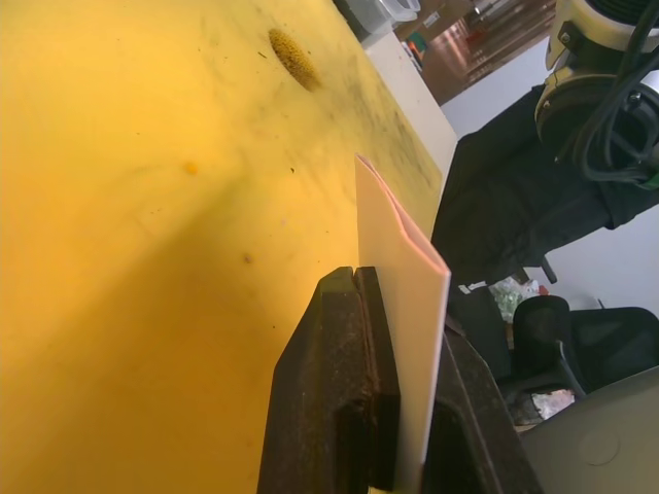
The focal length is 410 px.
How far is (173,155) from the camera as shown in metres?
0.135

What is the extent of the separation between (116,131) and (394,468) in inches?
4.64

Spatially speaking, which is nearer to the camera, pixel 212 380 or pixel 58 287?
pixel 58 287

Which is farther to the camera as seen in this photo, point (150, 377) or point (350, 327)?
point (150, 377)

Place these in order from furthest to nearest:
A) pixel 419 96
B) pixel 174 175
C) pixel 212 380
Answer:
pixel 419 96 > pixel 174 175 > pixel 212 380

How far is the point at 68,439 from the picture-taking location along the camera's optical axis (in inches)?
3.23

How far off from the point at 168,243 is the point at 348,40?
27.8 cm

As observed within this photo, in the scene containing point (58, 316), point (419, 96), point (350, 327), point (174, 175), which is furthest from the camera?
point (419, 96)

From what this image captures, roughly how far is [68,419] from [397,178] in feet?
0.824

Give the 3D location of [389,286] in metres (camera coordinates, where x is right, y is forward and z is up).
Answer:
(0.010, 0.068, -0.006)

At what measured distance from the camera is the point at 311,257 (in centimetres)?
17.3

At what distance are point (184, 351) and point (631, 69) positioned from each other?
0.239 metres

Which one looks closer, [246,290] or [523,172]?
[246,290]

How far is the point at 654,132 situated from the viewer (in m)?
0.223

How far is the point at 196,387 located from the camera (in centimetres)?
10.8

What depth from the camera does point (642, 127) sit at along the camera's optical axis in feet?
0.738

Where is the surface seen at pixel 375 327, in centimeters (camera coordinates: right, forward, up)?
(0.8, 6.6, -1.3)

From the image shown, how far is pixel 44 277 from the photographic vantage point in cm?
9.0

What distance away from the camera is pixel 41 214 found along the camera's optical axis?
0.095 meters

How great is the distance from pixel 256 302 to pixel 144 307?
0.130 ft

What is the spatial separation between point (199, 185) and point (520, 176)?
821mm

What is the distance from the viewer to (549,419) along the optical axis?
0.745 ft

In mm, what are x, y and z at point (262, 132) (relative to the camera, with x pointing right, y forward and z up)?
(-30, 182, 52)
